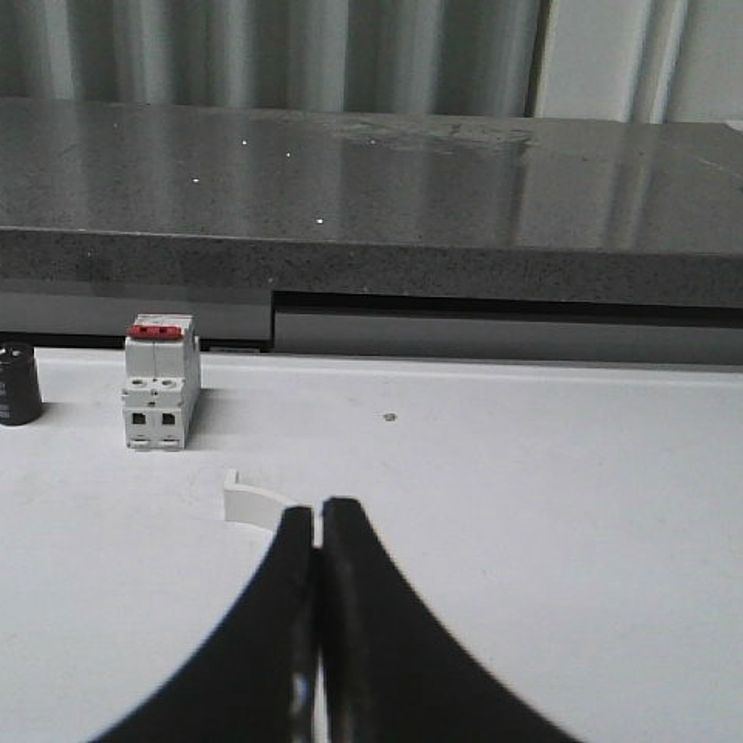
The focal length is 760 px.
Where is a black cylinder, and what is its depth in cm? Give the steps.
Position in the image: (8, 362)
Edge pixels: (6, 342), (19, 425)
Size in pixels = sqrt((19 - 6)^2 + (425 - 342)^2) = 84 px
True size: about 5.3 cm
Depth = focal length * true size / size in pixels = 760 * 5.3 / 84 = 48.0 cm
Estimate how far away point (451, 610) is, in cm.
35.8
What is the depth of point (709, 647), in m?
0.344
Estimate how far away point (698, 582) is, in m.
0.380
